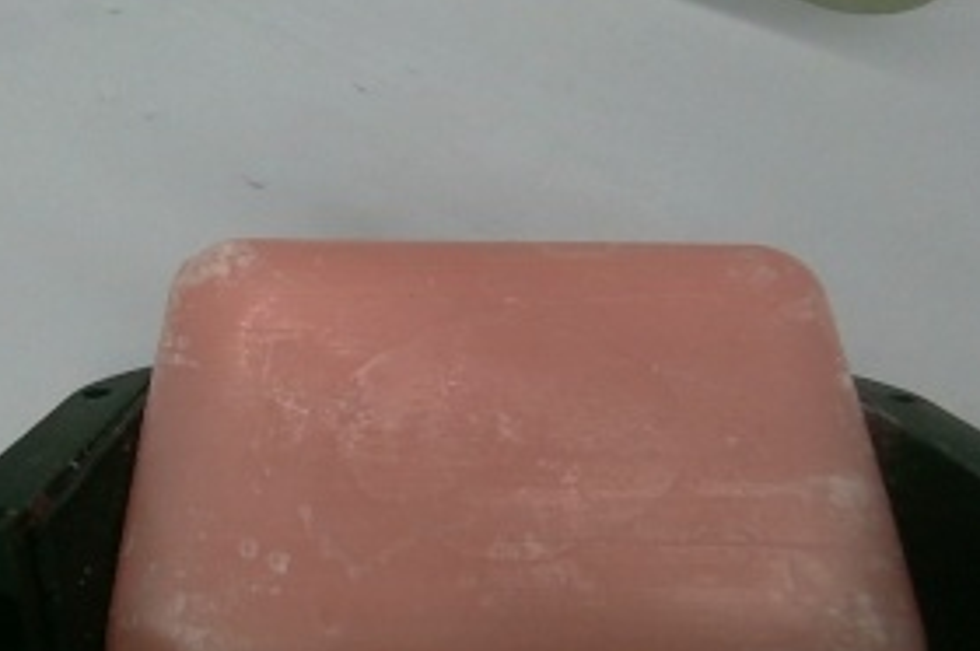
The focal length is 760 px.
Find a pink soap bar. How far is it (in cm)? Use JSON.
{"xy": [509, 502], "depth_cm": 6.9}
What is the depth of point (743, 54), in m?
0.14
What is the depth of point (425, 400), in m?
0.07
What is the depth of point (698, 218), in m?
0.12
